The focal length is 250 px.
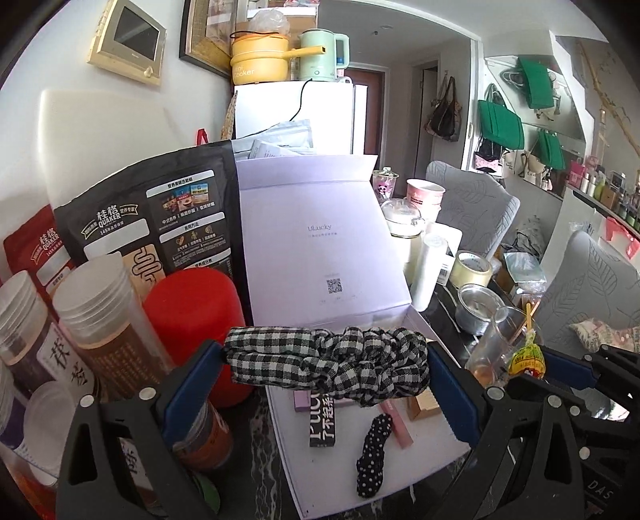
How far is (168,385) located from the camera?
70mm

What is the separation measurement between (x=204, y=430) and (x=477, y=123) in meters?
2.166

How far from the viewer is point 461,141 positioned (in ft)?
5.023

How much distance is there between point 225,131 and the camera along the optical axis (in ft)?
1.489

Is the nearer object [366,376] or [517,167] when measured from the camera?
[366,376]

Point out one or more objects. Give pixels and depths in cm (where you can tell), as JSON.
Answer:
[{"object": "dotted black hair tie", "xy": [372, 452]}, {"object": "open lilac box", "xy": [327, 477], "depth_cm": 19.1}, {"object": "red canister", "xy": [196, 316], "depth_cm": 19.0}, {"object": "black carton", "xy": [322, 420], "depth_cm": 22.0}, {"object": "black oat bag", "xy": [160, 216], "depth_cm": 23.0}, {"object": "black-and-white checked scrunchie", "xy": [328, 360], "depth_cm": 9.0}]

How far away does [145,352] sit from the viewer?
0.121 m

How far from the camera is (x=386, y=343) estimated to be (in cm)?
9.2

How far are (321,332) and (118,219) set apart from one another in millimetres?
257

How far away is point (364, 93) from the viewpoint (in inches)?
30.22

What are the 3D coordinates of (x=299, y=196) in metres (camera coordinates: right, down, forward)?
(-0.030, -0.116, 0.372)

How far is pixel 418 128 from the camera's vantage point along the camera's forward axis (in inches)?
98.23

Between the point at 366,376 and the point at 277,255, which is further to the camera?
the point at 277,255

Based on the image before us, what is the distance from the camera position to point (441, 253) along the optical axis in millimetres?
347

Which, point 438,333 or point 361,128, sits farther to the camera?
point 361,128

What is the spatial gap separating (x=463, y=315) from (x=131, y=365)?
0.430 meters

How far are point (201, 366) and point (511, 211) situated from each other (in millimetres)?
676

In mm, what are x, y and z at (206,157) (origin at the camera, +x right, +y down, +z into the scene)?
(-134, -135, 249)
